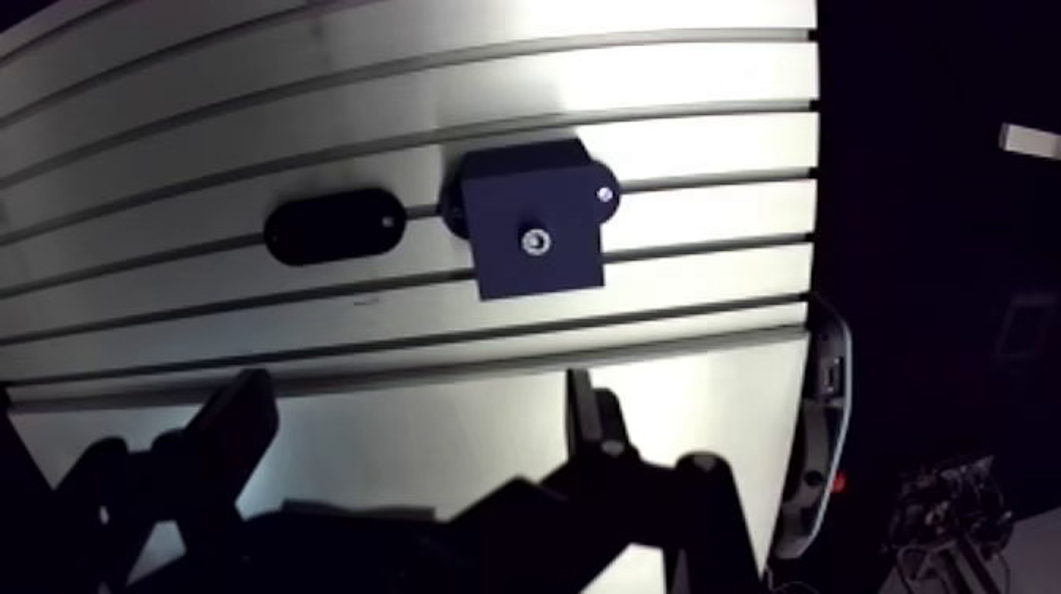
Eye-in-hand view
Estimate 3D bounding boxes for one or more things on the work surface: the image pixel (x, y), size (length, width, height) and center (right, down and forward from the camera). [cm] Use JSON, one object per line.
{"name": "black oval plate", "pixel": [338, 226], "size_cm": [10.0, 4.1, 2.2], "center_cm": [-13.4, -4.9, 39.6]}

